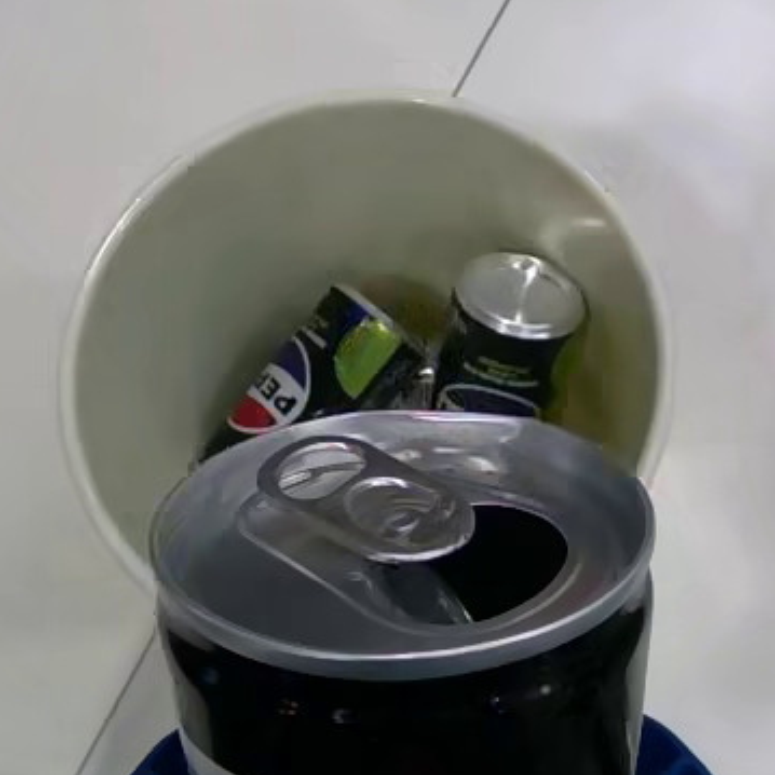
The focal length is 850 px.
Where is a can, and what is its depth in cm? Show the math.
Pixel: (506, 329)
Edges: (450, 324), (560, 348)
Span in pixels = √((560 - 450)² + (348 - 324)²) = 113 px
Real span ≈ 4.3 cm
Depth = focal length × real span / span in pixels = 850 × 4.3 / 113 = 32.3 cm
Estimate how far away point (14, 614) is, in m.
0.489
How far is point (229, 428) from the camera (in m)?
0.360
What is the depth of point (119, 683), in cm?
47.6
